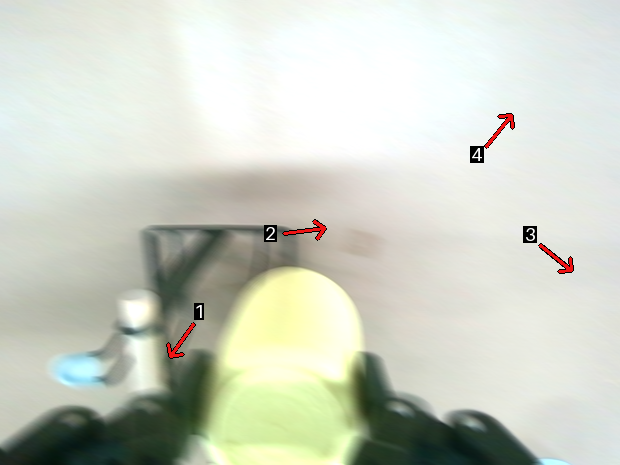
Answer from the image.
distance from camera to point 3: 354 mm
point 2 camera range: 344 mm
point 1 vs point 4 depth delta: 65 mm
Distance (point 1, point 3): 403 mm
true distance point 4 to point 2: 187 mm
